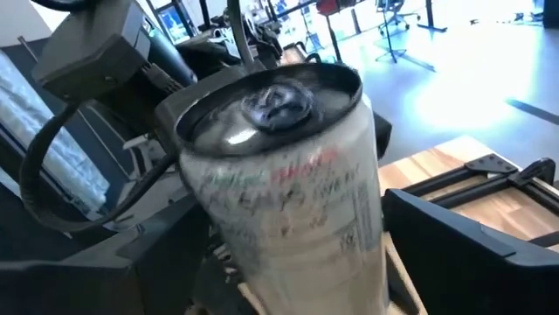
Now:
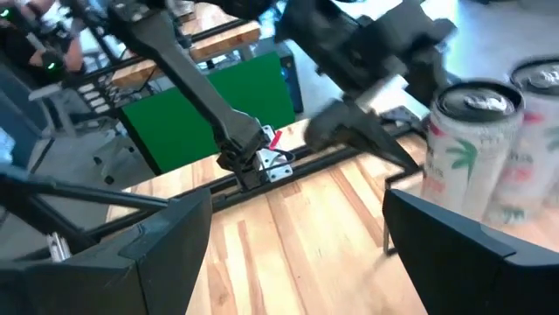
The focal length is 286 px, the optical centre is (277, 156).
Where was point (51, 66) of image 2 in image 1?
hidden
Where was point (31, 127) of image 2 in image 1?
[122, 171]
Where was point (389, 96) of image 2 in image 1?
[475, 143]
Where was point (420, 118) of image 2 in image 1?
[519, 169]
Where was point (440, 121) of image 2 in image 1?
moved
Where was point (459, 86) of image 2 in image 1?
moved
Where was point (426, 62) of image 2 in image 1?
moved
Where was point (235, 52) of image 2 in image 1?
hidden
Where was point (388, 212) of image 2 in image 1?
on the gripper
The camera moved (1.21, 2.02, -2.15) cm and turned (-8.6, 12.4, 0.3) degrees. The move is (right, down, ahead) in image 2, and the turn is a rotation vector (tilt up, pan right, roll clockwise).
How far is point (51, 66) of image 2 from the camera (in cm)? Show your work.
Match in image 1: hidden, so can't triangulate
Depth: about 148.2 cm
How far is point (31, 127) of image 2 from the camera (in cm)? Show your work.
Match in image 1: (122, 171)
Lens distortion: small
Corrected for the turn = (122, 171) rotated by (8.6, -12.4, -0.3) degrees = (29, 128)
Shift in x = 29 - 31 = -2 px, too small to triangulate
Depth: about 306.4 cm
